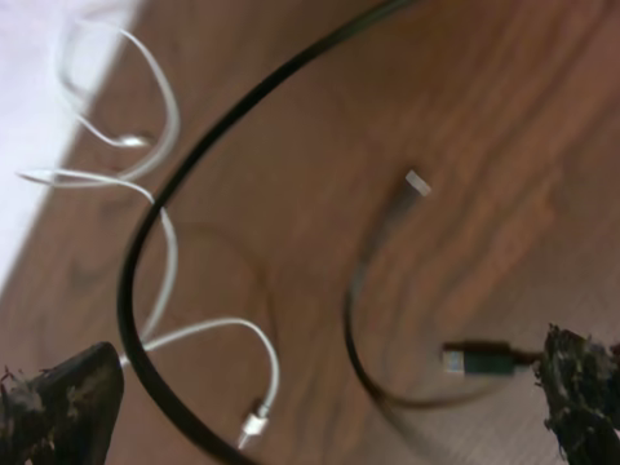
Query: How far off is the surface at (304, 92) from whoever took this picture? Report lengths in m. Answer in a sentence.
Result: The surface at (304, 92) lies at roughly 0.296 meters from the camera.
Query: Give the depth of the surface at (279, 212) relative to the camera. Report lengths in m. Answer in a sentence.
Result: From the viewpoint of this photo, the surface at (279, 212) is 0.306 meters away.
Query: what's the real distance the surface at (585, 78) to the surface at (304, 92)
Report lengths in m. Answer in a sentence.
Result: Measured in 3D, the distance from the surface at (585, 78) to the surface at (304, 92) is 0.172 meters.
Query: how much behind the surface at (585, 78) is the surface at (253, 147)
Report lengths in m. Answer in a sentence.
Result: Compared with the surface at (585, 78), the surface at (253, 147) is farther from the lens by 0.088 meters.
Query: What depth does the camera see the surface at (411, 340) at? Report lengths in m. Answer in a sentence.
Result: The camera is separated from the surface at (411, 340) by 0.269 meters.
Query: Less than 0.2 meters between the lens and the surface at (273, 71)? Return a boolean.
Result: False
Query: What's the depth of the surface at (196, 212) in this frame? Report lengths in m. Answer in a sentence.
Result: From the viewpoint of this photo, the surface at (196, 212) is 0.336 meters away.
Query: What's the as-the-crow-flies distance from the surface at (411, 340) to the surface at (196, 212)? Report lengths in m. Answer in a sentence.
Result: As the crow flies, the surface at (411, 340) to the surface at (196, 212) is 0.190 meters.
